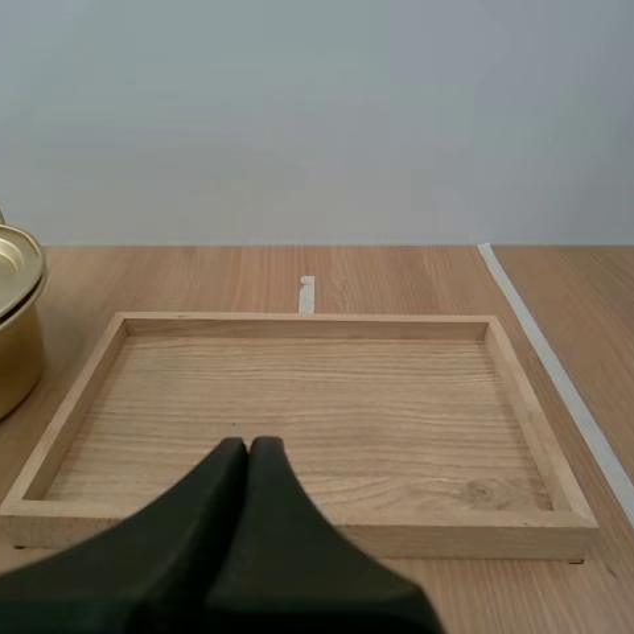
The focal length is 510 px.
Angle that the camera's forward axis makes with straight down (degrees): 55
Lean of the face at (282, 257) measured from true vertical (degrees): 90
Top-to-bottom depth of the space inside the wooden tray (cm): 1.5
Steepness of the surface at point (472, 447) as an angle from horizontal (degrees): 1
